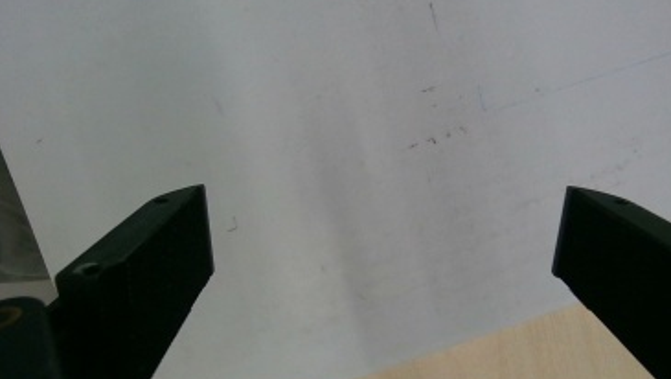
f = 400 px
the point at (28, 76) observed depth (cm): 21
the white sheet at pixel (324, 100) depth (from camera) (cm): 21
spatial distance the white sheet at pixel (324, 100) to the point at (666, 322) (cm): 17
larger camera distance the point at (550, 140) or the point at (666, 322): point at (550, 140)
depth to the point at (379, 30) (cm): 21
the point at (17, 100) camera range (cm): 21
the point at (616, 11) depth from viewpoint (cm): 22
